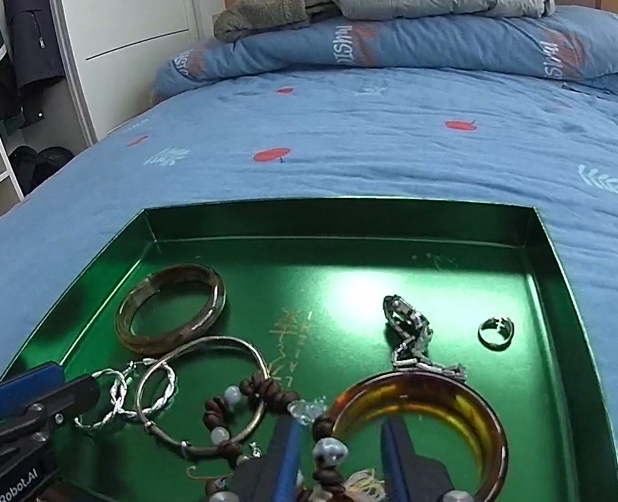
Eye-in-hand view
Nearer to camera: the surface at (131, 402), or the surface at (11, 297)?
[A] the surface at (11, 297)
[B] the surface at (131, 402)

[B] the surface at (131, 402)

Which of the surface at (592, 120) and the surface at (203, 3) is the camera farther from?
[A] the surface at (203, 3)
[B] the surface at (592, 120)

[A] the surface at (203, 3)

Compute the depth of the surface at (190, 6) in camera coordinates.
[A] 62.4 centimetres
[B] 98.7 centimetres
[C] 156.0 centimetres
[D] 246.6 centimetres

[C] 156.0 centimetres

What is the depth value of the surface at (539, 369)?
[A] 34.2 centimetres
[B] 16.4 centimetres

[B] 16.4 centimetres

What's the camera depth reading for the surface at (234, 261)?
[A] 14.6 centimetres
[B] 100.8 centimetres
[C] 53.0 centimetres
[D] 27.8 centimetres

[D] 27.8 centimetres

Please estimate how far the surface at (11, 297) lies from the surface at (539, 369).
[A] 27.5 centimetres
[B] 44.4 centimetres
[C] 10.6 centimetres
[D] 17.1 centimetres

[B] 44.4 centimetres

